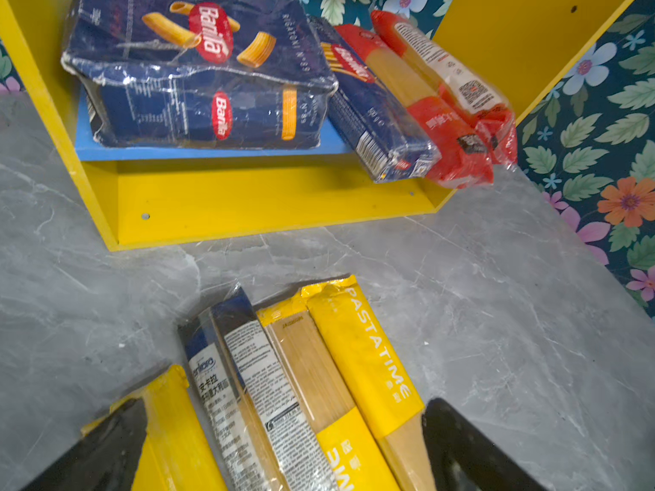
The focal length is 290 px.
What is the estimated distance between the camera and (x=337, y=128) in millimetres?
320

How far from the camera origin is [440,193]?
20.39 inches

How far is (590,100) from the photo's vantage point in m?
0.664

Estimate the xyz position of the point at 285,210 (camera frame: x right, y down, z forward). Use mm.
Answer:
(-65, -48, 417)

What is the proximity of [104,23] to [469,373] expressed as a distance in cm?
50.5

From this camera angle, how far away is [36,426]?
0.695ft

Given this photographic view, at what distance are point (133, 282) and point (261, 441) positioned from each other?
0.703 ft

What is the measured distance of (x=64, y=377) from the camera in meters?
0.236

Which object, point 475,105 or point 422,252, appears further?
point 422,252

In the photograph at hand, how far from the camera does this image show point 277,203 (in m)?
0.418

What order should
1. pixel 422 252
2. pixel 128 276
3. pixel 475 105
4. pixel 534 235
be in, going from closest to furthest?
pixel 128 276 → pixel 475 105 → pixel 422 252 → pixel 534 235

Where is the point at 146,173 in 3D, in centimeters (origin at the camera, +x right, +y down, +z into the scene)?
(-25.2, -9.3, 36.9)

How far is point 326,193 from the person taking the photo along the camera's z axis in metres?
0.462

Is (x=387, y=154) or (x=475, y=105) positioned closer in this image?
(x=387, y=154)

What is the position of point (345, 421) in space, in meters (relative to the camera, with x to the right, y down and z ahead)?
(0.016, 0.160, 0.279)

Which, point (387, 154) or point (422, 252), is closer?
point (387, 154)

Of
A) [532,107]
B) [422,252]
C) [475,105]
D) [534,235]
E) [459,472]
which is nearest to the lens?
[459,472]

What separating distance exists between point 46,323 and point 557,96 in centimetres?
97.8

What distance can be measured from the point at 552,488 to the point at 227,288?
41.8 cm

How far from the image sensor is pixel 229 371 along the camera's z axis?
0.849 feet

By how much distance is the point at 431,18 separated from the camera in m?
0.609

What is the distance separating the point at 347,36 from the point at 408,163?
225 mm

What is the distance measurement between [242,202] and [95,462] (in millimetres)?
362
